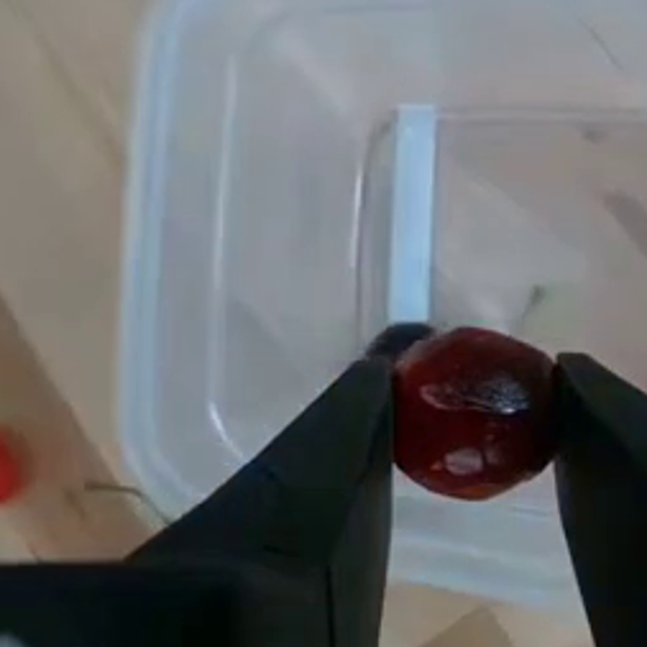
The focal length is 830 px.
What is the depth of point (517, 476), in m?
0.10
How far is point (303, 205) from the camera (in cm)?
25.4
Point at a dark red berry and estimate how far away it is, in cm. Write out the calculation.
Pixel: (469, 410)
Edges: (474, 328), (474, 499)
Apparent size = 499 - 328 = 171 px
True size ≈ 2.1 cm
Depth = focal length · true size / apparent size = 830 · 2.1 / 171 = 10.2 cm
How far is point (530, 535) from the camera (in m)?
0.23
